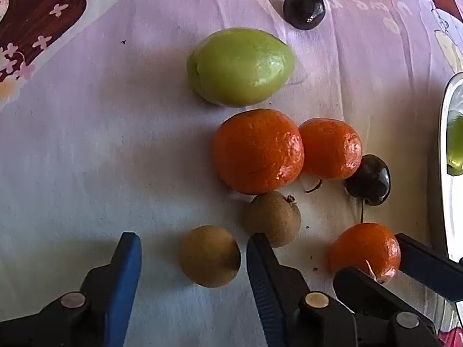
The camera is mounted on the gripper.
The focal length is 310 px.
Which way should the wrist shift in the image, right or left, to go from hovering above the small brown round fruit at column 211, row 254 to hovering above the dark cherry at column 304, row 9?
right
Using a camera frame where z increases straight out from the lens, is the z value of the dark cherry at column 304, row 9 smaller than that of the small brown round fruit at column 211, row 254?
no
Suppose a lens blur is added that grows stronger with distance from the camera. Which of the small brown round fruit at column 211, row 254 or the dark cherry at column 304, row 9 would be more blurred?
the dark cherry
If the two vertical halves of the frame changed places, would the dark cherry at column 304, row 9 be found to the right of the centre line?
no
